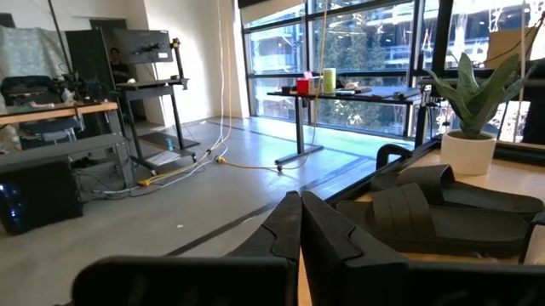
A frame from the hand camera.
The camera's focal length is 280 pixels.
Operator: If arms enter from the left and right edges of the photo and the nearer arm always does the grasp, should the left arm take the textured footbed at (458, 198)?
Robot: no
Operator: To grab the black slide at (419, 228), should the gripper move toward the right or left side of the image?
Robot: right
